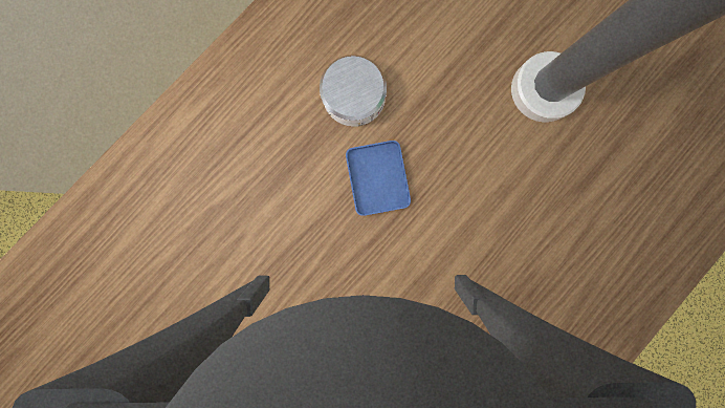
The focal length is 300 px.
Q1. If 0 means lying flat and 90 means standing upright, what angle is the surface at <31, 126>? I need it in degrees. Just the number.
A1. 90

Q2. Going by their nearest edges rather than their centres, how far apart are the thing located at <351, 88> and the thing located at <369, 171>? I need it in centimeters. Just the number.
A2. 3

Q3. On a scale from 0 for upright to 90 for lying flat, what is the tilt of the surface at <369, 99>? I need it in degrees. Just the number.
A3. 90

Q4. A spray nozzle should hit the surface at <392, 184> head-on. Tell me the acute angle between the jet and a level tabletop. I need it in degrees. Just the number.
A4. 90

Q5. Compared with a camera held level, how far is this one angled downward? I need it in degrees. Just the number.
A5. 88

